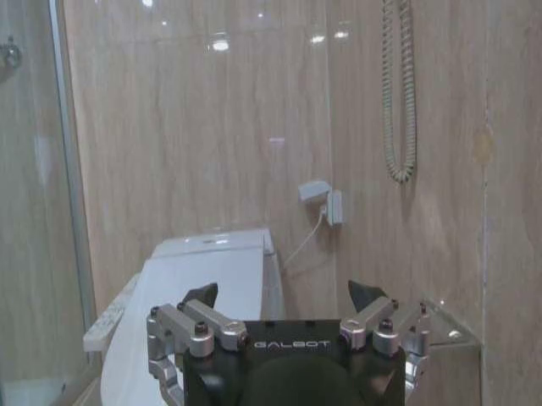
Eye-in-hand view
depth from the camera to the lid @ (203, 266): 30 inches
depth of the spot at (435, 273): 15 inches
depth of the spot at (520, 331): 10 inches
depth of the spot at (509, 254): 10 inches
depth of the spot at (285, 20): 42 inches
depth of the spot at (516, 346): 10 inches
